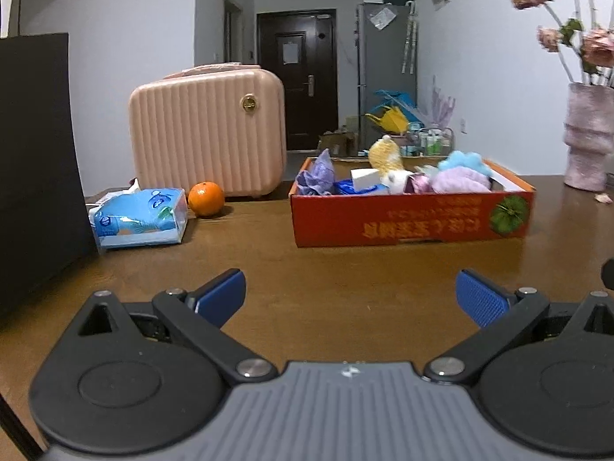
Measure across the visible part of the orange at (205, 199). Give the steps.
Real size ≈ 6.0 cm
Endpoints: (204, 181), (207, 217)
Size in pixels = √((207 − 204)² + (217 − 181)²) = 36 px
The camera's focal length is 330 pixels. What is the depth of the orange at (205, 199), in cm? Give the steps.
Depth = focal length × real size ÷ size in pixels = 330 × 6.0 ÷ 36 = 55.0 cm
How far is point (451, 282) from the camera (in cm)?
33.9
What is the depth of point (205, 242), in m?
0.435
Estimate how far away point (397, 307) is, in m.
0.303
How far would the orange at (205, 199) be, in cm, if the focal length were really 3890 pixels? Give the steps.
Depth = focal length × real size ÷ size in pixels = 3890 × 6.0 ÷ 36 = 648.3 cm
